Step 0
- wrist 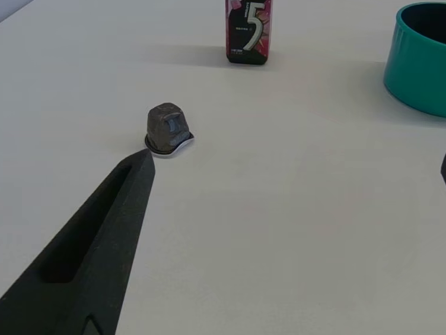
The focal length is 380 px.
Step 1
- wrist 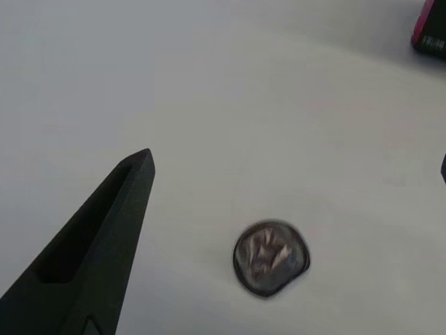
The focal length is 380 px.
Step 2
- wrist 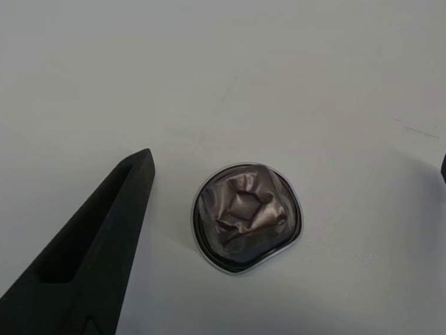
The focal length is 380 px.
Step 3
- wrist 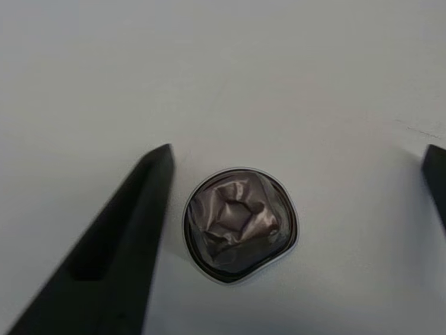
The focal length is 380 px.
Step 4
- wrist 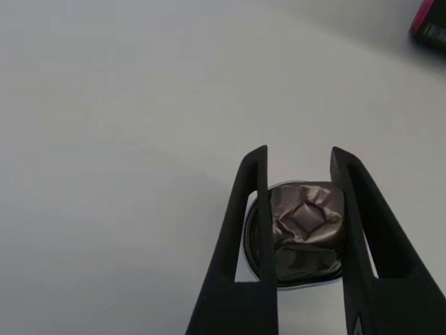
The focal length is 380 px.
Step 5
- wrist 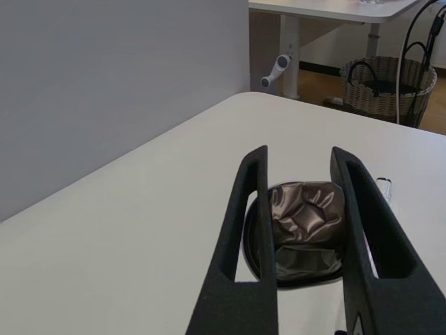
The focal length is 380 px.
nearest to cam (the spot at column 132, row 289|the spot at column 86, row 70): spot at column 132, row 289
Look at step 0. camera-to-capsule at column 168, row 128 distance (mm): 279
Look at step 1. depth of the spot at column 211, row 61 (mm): 225
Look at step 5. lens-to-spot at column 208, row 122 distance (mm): 448
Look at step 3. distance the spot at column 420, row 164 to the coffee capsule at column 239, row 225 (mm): 71
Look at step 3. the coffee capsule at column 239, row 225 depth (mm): 95
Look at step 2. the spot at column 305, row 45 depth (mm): 146
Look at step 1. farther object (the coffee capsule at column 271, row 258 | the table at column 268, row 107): table
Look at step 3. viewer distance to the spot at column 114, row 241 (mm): 89
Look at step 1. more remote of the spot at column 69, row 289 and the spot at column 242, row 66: spot at column 242, row 66
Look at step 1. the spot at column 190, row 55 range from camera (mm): 230
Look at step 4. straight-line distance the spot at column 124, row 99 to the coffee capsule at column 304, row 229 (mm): 113
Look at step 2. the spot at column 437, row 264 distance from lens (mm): 118
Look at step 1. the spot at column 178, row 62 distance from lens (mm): 229
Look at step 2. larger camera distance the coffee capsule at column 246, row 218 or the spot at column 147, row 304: spot at column 147, row 304
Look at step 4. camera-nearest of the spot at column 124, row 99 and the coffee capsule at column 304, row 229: coffee capsule at column 304, row 229
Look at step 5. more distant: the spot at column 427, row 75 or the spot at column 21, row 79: spot at column 427, row 75
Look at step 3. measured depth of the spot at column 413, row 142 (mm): 125
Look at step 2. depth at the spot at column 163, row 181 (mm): 134
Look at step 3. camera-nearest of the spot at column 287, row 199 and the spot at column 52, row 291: spot at column 52, row 291
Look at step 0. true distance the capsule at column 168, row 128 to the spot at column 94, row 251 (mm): 203
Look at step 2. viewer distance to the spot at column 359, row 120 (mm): 135
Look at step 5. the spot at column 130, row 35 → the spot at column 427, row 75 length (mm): 1438
